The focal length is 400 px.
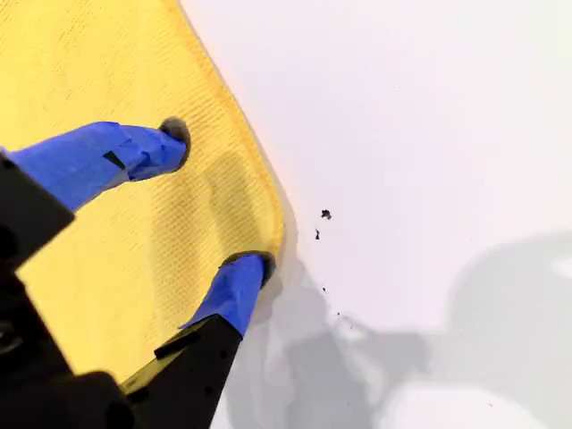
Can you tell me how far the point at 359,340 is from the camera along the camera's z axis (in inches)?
5.38

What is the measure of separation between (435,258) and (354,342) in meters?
0.041

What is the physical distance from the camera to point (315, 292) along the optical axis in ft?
0.465

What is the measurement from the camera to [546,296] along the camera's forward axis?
0.108 metres

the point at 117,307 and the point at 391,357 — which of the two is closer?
the point at 391,357

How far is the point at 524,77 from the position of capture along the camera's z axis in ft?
0.337

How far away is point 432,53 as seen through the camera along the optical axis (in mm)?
112

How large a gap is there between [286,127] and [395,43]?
0.139 feet

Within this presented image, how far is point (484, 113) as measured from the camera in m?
0.108

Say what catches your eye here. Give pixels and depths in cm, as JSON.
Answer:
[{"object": "towel", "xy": [89, 71], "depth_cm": 17.4}]

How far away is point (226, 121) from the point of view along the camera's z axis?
145 millimetres

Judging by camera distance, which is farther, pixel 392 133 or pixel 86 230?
pixel 86 230

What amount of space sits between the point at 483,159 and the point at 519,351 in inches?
2.15

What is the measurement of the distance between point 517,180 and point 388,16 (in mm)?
58

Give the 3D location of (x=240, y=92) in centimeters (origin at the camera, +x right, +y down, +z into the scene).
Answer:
(-1.7, -4.3, 14.3)

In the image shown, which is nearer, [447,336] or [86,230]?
[447,336]

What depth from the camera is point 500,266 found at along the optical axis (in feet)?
0.368

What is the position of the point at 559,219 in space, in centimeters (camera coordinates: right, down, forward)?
(6.9, 0.1, 10.4)
